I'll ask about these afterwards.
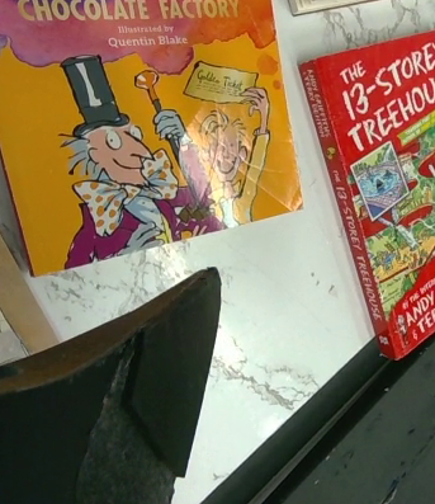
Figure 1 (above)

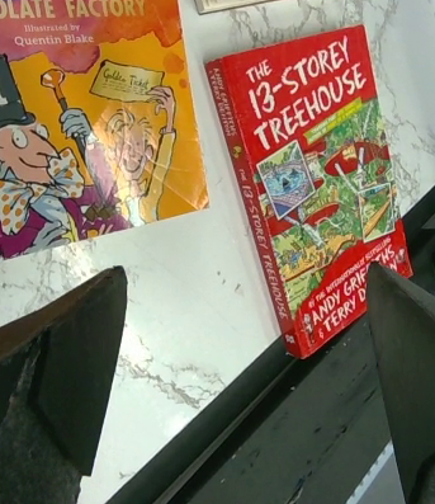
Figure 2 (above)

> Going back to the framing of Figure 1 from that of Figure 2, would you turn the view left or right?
left
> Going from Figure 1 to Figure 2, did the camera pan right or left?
right
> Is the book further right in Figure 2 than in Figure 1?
no
